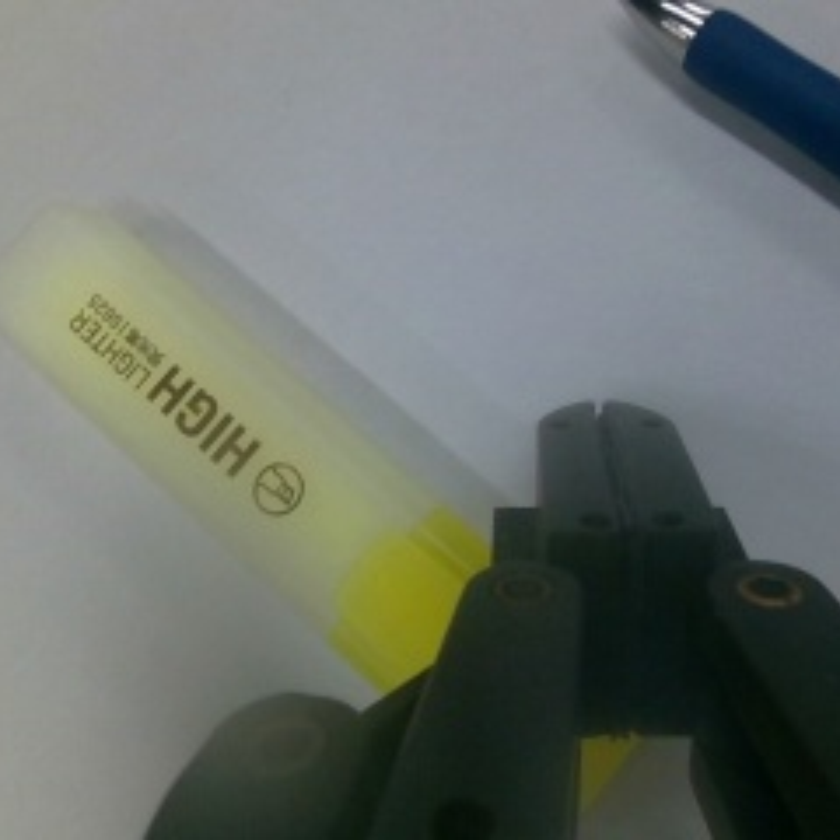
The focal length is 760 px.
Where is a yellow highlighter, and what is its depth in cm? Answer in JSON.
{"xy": [369, 551], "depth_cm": 9.1}
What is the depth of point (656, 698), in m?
0.077
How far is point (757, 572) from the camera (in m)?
0.071
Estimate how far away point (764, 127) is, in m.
0.122
